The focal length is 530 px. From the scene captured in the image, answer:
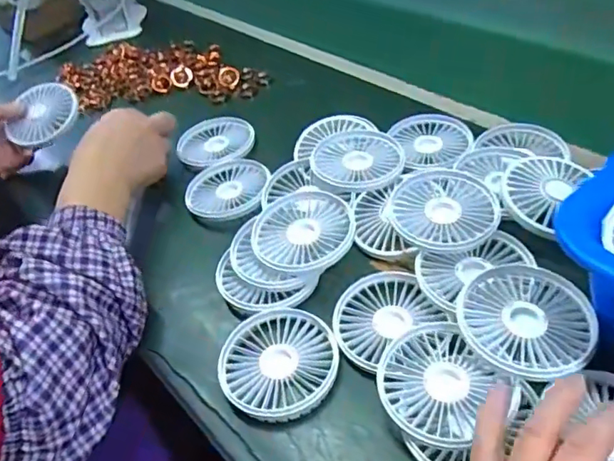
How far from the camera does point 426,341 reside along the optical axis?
37.5 cm

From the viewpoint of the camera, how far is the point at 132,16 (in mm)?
936

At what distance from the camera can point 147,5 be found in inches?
36.19

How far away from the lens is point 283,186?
1.736 feet

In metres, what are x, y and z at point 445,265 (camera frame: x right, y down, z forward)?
(0.110, 0.027, 0.419)

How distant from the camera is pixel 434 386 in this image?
0.350 metres

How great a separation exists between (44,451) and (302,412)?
17.1 centimetres

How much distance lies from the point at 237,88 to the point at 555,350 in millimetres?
512

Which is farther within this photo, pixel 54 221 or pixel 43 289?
pixel 54 221

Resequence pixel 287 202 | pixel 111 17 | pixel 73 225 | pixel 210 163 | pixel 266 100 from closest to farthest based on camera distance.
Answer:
1. pixel 73 225
2. pixel 287 202
3. pixel 210 163
4. pixel 266 100
5. pixel 111 17

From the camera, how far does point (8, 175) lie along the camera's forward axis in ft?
2.144

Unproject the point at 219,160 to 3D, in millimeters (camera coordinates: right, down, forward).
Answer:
(-96, -76, 579)

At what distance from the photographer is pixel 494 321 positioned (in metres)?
0.364

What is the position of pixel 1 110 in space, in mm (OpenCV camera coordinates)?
(-358, -141, 620)

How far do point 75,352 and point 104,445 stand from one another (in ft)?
0.497

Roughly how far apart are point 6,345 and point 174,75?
0.495 m

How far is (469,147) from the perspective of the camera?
52.6cm

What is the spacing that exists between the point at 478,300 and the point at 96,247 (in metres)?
0.291

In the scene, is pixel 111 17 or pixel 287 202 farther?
pixel 111 17

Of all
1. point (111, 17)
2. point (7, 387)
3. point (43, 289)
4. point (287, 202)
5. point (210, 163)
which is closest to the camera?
point (7, 387)

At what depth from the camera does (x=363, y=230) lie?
468 mm

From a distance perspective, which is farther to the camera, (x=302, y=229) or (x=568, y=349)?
(x=302, y=229)

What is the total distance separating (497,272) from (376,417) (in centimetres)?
13.6
